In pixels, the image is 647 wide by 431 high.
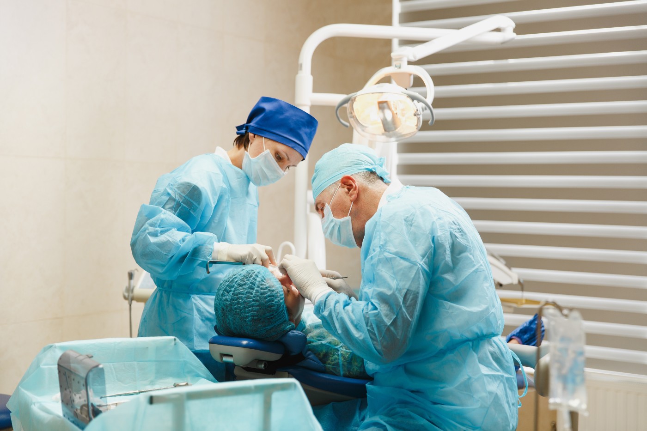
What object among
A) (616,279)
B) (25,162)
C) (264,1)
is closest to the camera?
(25,162)

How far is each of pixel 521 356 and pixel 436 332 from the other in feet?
1.80

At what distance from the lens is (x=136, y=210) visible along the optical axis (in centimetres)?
325

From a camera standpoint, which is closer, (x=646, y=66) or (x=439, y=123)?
(x=646, y=66)

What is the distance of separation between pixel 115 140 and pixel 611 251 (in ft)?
9.29

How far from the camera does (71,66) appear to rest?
9.55 ft

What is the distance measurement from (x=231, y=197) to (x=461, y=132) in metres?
1.84

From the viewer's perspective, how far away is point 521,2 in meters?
3.78

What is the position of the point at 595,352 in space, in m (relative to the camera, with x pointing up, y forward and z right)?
(-0.77, 3.27, 1.54)

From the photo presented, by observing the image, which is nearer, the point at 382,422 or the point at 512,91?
the point at 382,422

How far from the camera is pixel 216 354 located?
174 cm

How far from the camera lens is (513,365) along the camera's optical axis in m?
1.65

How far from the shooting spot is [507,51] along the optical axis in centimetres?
364

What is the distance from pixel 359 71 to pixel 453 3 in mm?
1154

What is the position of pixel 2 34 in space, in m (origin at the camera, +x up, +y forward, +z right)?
(0.82, 2.63, -1.46)

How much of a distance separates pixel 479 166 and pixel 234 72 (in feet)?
5.84

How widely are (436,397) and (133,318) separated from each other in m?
2.30

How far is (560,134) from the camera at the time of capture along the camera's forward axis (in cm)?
336

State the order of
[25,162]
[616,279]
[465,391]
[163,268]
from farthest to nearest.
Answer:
[616,279] > [25,162] > [163,268] > [465,391]

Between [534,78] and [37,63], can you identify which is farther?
[534,78]

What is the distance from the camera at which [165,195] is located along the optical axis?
6.88 ft

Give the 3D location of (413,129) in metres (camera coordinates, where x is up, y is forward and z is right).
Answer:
(0.35, 2.37, 0.37)

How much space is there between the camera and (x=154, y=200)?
83.4 inches
